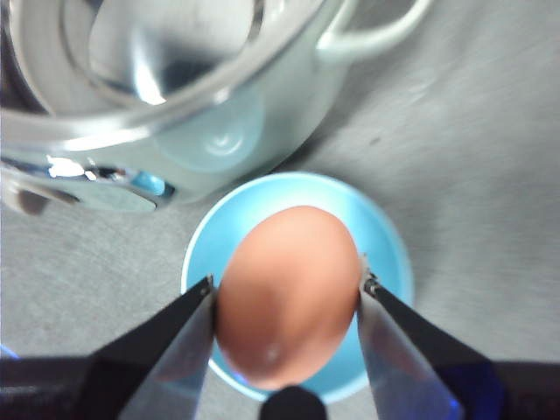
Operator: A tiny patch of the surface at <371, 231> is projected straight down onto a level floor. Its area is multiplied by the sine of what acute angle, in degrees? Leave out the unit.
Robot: 18
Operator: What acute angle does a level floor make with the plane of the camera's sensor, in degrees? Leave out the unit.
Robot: 10
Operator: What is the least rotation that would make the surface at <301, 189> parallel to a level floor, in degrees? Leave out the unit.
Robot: 70
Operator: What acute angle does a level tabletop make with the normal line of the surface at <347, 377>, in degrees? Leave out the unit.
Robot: 22
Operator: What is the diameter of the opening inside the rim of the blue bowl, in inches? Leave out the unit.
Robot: 4.5
